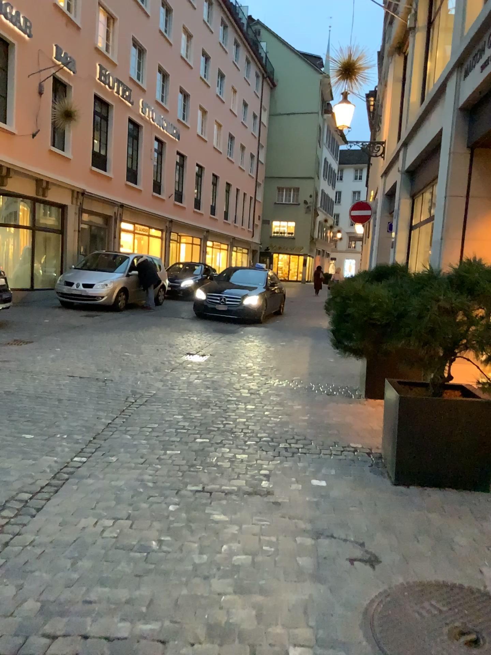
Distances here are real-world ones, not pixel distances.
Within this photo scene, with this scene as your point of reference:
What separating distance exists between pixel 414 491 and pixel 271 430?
1.48 metres

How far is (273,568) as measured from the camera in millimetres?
2424

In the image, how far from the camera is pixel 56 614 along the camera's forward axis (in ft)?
6.71

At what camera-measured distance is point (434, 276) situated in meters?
3.52

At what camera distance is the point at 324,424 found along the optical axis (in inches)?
188

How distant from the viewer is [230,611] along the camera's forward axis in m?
2.11

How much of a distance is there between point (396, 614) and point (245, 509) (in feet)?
3.52

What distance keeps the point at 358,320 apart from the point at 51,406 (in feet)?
9.43

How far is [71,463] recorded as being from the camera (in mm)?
3576

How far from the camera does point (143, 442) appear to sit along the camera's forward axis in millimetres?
4086

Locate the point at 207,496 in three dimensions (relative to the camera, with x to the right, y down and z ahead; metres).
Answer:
(-0.22, 1.03, 3.17)

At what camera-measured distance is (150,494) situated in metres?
3.17

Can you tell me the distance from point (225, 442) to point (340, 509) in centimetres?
133

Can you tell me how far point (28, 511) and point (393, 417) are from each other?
2236 millimetres

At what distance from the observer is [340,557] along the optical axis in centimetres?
253

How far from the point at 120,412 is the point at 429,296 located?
2.90m

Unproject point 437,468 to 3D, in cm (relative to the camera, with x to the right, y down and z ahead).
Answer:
(123, 94, 346)

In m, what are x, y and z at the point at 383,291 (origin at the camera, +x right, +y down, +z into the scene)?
(0.86, -0.18, 3.37)
